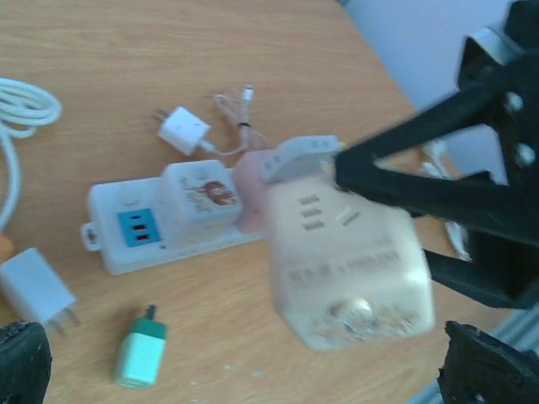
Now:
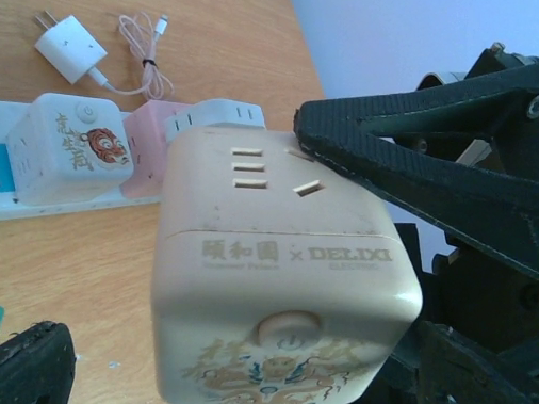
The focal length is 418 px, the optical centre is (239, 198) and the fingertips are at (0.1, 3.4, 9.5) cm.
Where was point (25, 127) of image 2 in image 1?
[160, 193]
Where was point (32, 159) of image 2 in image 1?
[168, 214]
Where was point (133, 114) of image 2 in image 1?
[236, 167]
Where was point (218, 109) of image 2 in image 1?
[299, 146]
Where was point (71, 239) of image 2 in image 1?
[208, 274]
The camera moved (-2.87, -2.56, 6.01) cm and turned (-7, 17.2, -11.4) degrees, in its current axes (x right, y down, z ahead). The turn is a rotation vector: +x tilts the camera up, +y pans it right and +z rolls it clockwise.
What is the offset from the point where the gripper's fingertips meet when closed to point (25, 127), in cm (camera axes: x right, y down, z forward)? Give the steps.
Match in image 1: (160, 193)
Lens distortion: small
With the camera's turn undone = (160, 193) rotated by (7, -17.2, 11.4) degrees = (25, 107)
Disparity in y = 107 - 127 = -20 px
Pixels from centre = 107 - 198 = -91 px
Depth = (focal length * move down - pixels from centre * move ahead) / disparity = (418 * (-2.56) - (-91) * 6.01) / (-20) = (-1070.08 - (-546.91)) / (-20) = -523.17 / (-20) = 26.2 cm
Right of the camera ~ -13.6 cm
Down from the camera ~ -4.5 cm
From the fingertips = (right, down, depth) - fingertips = (-13.6, -4.5, 26.2) - (0.1, 3.4, 9.5) = (-13.7, -7.9, 16.7) cm
Between the fingers? no
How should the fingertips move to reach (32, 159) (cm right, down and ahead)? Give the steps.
Match in image 1: (168, 214)
Lens distortion: small
With the camera's turn undone = (168, 214) rotated by (7, -17.2, 11.4) degrees = (31, 132)
Disparity in y = 132 - 159 = -27 px
Pixels from centre = 132 - 198 = -66 px
Depth = (focal length * move down - pixels from centre * move ahead) / disparity = (418 * (-2.56) - (-66) * 6.01) / (-27) = (-1070.08 - (-396.66)) / (-27) = -673.42 / (-27) = 24.9 cm
Right of the camera = (x - centre x) * depth / focal length = (32 - 239) * 24.9 / 418 = -12.3 cm
Down from the camera = (y - centre y) * depth / focal length = (159 - 198) * 24.9 / 418 = -2.3 cm
From the fingertips = (right, down, depth) - fingertips = (-12.3, -2.3, 24.9) - (0.1, 3.4, 9.5) = (-12.4, -5.7, 15.4) cm
Between the fingers? no
